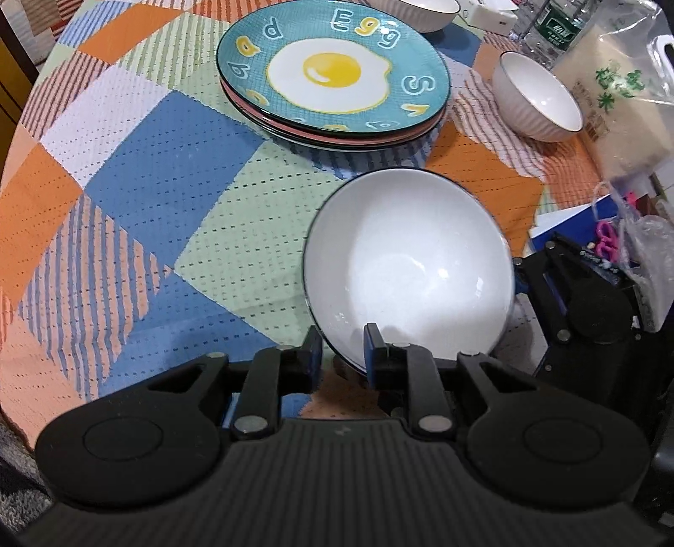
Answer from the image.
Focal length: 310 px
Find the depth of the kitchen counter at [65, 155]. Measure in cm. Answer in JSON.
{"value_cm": null}

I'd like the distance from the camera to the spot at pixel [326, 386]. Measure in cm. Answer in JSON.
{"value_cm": 18.5}

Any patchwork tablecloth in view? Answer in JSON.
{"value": true}

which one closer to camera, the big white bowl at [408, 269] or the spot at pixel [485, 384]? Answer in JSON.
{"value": "spot at pixel [485, 384]"}

